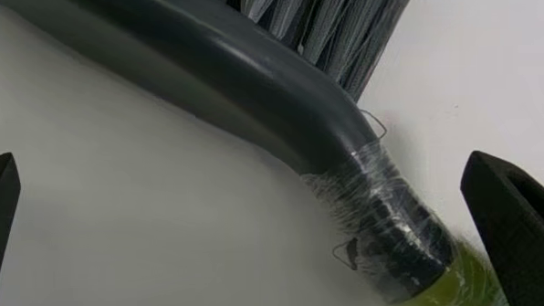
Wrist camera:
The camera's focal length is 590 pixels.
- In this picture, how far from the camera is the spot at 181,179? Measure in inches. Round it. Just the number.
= 6
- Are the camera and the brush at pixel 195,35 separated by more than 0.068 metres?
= yes
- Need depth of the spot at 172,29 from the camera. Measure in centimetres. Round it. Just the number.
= 11
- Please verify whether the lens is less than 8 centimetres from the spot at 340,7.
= no
